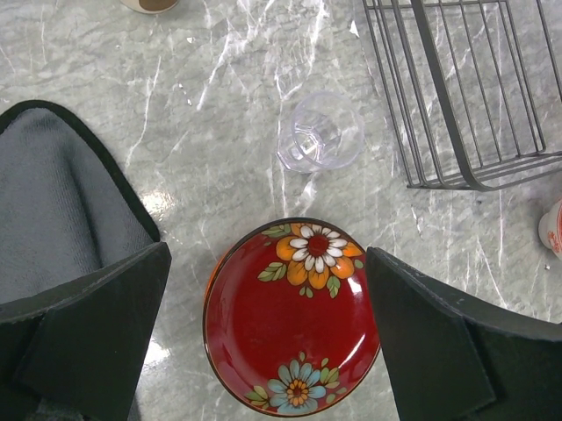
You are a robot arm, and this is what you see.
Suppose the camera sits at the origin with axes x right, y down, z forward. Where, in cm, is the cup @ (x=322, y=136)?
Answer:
(4.4, -7.9, 35.4)
